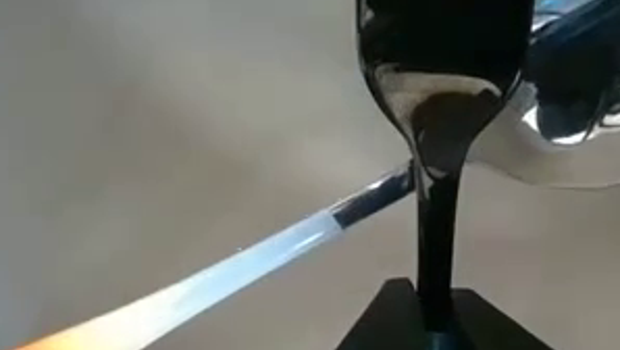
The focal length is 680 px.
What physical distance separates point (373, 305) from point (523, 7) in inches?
1.85

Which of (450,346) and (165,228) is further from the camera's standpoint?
(165,228)

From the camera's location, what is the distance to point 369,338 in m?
0.08

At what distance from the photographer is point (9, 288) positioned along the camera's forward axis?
5.15 inches

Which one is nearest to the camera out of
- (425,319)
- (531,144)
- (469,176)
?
(425,319)

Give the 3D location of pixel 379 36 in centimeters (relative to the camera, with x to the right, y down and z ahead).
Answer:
(1.0, -1.9, 9.5)

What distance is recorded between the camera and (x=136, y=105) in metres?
0.14

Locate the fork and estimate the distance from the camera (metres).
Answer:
[433, 5], 0.093 metres

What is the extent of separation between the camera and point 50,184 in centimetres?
13.3

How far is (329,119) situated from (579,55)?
5.3 centimetres

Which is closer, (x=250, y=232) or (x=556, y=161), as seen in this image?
(x=556, y=161)

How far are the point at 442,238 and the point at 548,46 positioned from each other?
0.04m

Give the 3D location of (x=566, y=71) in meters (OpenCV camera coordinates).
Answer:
(0.041, -0.017, 0.105)

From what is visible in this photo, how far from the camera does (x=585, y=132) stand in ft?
0.37

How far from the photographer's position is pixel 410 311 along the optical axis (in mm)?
92

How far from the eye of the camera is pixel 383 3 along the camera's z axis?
94mm

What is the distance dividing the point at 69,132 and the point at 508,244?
0.321ft

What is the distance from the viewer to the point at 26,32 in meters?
0.12
